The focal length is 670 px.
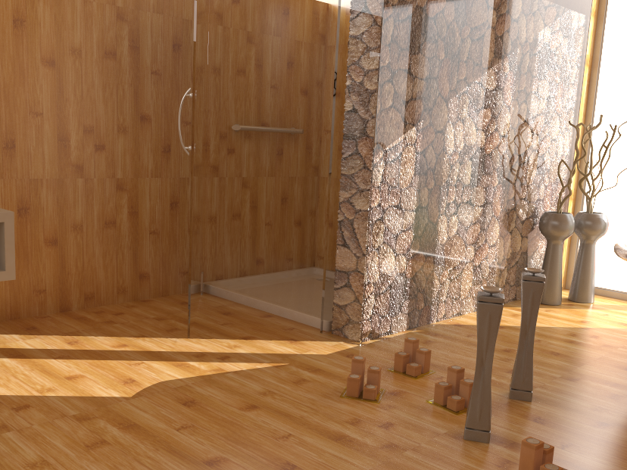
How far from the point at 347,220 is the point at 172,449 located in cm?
140

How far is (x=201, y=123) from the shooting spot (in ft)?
10.5

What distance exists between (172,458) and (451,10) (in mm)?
2330

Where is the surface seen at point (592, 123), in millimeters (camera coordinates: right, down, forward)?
(1761, -702, 4326)

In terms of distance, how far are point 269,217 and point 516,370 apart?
211cm

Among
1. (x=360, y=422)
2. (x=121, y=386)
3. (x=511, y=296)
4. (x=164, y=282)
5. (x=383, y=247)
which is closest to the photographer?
(x=360, y=422)

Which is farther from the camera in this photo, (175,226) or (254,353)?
(175,226)

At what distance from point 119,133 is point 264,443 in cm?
198

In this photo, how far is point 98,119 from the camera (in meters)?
3.28

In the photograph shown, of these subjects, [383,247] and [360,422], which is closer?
[360,422]

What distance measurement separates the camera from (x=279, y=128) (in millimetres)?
4081

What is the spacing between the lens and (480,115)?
3.43m

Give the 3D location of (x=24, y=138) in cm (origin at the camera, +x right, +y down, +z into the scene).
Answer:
(-131, -44, 302)

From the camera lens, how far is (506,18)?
11.4 feet

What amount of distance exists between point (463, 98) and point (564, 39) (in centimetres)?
110

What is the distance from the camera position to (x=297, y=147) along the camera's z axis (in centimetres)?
428

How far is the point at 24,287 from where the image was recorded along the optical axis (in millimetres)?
3109

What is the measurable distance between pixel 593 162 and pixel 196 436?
3.37 m

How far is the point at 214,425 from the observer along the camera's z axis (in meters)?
2.07

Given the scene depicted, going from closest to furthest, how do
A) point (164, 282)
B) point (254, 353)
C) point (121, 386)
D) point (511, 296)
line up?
point (121, 386) < point (254, 353) < point (164, 282) < point (511, 296)

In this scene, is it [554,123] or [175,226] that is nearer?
[175,226]

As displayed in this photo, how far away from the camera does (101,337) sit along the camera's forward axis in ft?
9.48

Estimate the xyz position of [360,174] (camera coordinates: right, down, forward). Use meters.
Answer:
(0.20, -0.26, 2.92)
